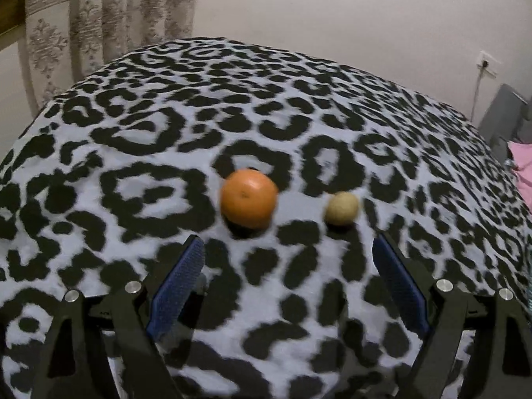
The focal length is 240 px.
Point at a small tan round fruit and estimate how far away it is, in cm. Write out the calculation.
Location: (342, 208)
Edge pixels: (337, 226), (348, 192)
Size in pixels = √((348 - 337)² + (226 - 192)²) = 36 px
Actual size ≈ 2.7 cm
Distance from the camera = focal length · actual size / size in pixels = 240 · 2.7 / 36 = 18.0 cm
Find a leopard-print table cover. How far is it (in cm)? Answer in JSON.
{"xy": [172, 154], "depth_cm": 19.0}
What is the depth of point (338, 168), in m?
0.227
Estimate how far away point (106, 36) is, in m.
0.430
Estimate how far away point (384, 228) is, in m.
0.193
